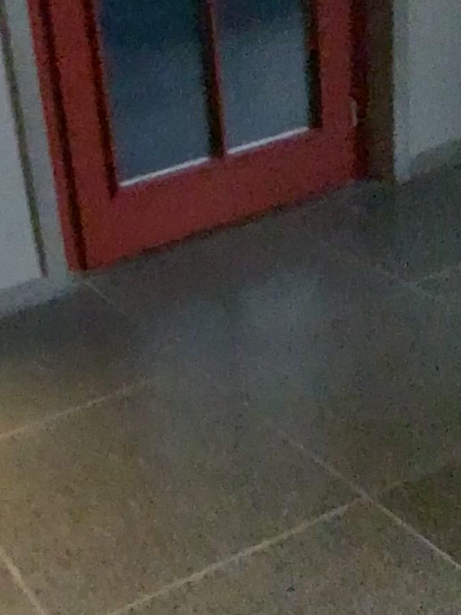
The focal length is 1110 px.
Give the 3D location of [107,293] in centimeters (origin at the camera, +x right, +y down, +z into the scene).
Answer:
(-36, -4, 320)

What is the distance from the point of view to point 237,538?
7.21ft

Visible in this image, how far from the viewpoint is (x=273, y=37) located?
377 centimetres

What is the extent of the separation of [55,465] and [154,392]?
1.14ft

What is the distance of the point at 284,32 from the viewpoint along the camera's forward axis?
12.4 feet

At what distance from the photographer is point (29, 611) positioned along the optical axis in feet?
6.70

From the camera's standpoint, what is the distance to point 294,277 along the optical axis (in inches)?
126

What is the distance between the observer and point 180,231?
3.50 metres

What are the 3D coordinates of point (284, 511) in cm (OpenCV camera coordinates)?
(11, 41, 226)

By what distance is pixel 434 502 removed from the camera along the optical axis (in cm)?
226

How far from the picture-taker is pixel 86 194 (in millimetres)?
3296

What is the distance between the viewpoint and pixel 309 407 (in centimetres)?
259

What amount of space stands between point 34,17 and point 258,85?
101 cm

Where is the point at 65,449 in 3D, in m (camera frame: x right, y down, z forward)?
(-0.37, 0.32, 2.52)
